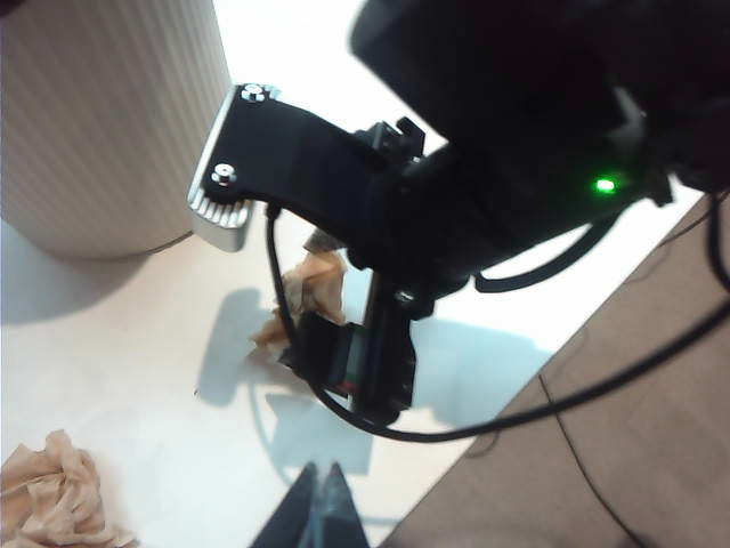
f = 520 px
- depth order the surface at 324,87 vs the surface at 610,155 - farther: the surface at 324,87
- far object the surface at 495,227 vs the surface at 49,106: the surface at 49,106
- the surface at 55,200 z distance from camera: 313 millimeters
